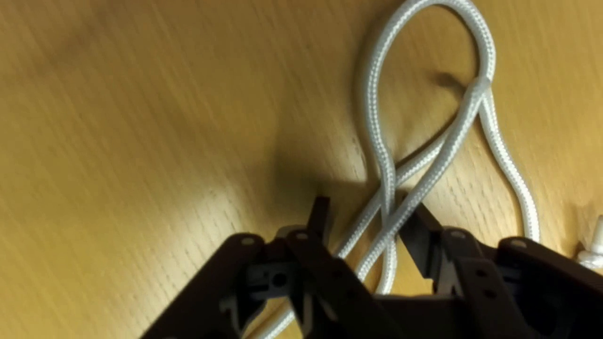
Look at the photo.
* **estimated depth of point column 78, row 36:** 15.5 cm.
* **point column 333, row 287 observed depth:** 9.0 cm.
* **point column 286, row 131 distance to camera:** 16.8 cm.
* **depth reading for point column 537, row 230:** 18.2 cm.
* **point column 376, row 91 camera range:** 16.5 cm.
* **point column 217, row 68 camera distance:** 16.1 cm.
